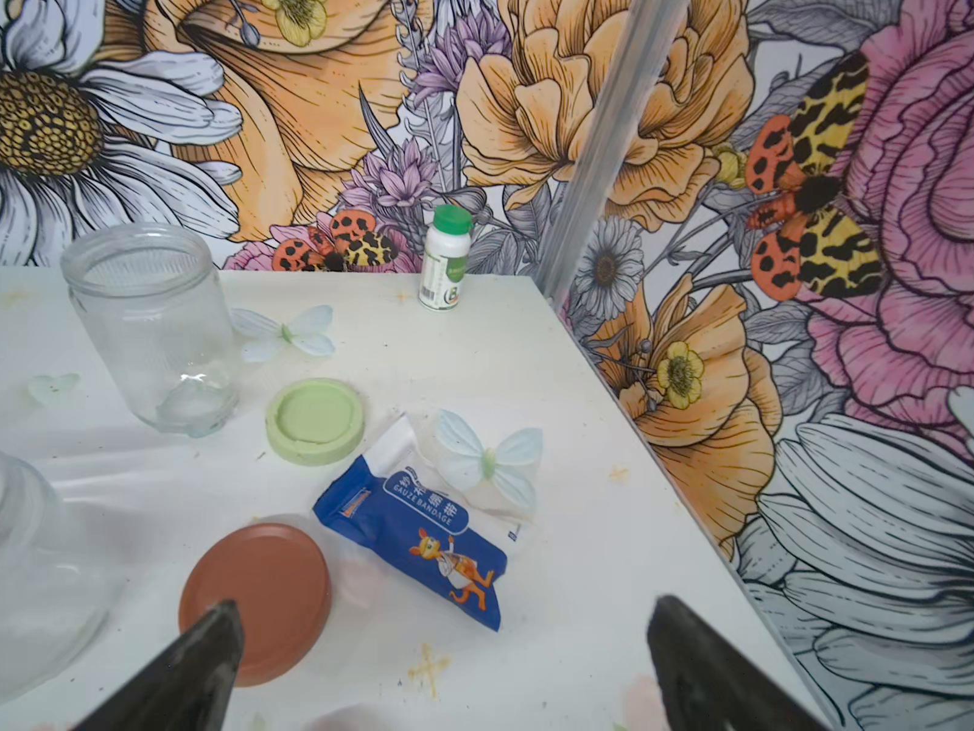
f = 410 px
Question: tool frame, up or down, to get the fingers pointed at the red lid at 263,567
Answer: Down.

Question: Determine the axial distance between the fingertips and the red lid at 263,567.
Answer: 4.5 in.

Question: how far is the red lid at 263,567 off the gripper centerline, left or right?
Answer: Left: 4.5 in.

